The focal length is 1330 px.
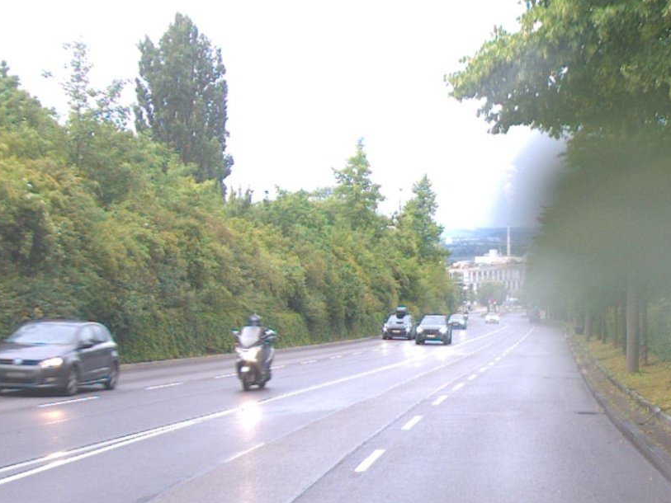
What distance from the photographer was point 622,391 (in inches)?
1051

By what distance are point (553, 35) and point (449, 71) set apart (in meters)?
1.88

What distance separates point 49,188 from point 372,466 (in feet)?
76.0

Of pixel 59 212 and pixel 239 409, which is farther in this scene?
pixel 59 212

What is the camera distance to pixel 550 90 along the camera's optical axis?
53.0ft

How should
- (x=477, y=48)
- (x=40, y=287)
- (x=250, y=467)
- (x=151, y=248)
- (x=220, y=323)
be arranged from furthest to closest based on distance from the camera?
(x=220, y=323) > (x=151, y=248) > (x=40, y=287) > (x=477, y=48) > (x=250, y=467)

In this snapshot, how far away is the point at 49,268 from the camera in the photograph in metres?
35.2

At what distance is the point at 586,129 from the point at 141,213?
31.0 metres

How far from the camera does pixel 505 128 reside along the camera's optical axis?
16431 mm

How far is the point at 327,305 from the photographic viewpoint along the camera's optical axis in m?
76.0

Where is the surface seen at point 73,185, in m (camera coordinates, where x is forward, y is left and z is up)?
(41.12, 7.75, 1.85)

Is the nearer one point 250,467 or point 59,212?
point 250,467

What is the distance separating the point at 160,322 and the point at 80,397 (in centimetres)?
1831

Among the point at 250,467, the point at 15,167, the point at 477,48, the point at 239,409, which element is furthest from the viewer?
the point at 15,167

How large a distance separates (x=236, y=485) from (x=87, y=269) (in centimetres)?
2539

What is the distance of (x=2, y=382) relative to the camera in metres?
30.3

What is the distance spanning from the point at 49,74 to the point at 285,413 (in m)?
25.7

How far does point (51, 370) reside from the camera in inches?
1054

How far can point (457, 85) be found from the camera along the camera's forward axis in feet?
53.7

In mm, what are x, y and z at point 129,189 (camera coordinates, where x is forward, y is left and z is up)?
(45739, 6773, 1961)

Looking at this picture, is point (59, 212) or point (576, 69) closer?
point (576, 69)

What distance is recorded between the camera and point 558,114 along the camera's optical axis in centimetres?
1615

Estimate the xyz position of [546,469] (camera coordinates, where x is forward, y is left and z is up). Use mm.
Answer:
(14184, -2271, -2250)
